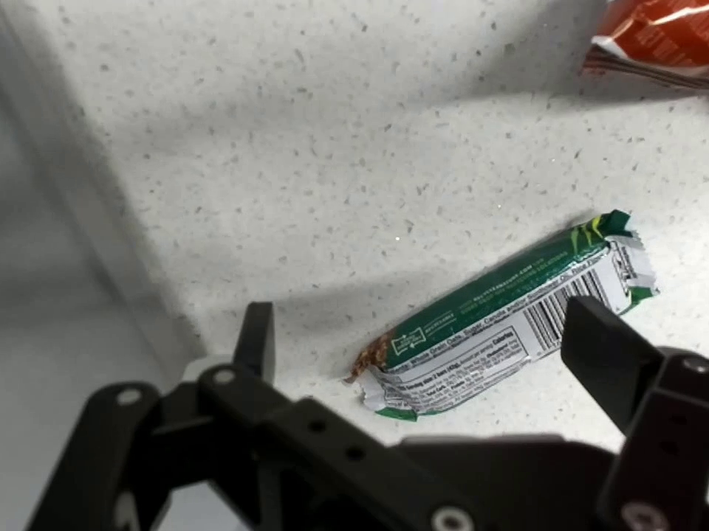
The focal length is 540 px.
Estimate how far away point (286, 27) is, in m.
0.179
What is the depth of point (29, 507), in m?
0.267
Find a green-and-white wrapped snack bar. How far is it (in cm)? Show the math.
Pixel: (483, 325)
Edges: (360, 401), (642, 243)
Span in the image = sqrt((642 - 360)^2 + (401 - 243)^2) = 323 px
True span ≈ 13.9 cm
Depth = focal length * true span / span in the image = 540 * 13.9 / 323 = 23.2 cm
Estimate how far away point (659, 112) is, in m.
0.205
